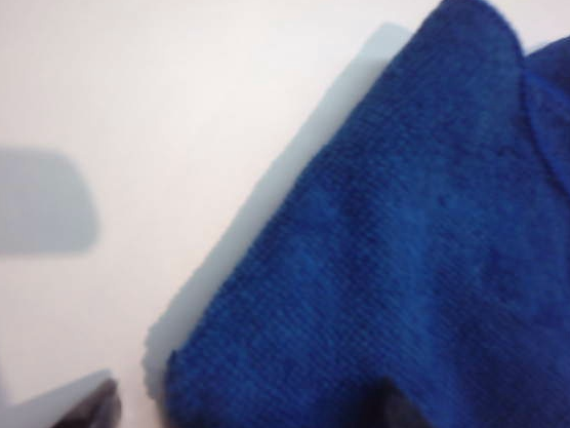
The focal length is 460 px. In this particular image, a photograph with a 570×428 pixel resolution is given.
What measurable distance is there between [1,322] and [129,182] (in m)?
0.04

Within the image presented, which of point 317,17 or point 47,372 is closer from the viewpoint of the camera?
point 47,372

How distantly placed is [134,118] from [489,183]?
9.3 cm

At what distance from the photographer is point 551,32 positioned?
16.3 cm

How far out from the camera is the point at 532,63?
0.14 m

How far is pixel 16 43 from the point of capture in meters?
0.11

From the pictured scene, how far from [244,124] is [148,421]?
77 millimetres

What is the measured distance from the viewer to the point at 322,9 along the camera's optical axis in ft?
0.45

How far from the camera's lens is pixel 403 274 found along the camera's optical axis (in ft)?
0.35

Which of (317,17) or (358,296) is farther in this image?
(317,17)

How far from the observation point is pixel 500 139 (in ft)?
0.40

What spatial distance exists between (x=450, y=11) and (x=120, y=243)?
3.93 inches

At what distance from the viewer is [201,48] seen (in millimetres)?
126

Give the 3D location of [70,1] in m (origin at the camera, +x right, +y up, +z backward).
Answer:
(-0.054, 0.053, -0.117)

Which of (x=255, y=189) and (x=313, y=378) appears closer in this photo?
(x=313, y=378)

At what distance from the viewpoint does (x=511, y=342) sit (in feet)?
0.38

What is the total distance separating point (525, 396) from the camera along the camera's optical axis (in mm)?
117

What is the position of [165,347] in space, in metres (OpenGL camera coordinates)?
(-0.029, -0.032, -0.113)

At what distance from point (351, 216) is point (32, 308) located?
7.5 cm

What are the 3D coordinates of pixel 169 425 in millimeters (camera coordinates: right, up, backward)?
(-27, -50, -111)

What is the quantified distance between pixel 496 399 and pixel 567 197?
0.204 feet
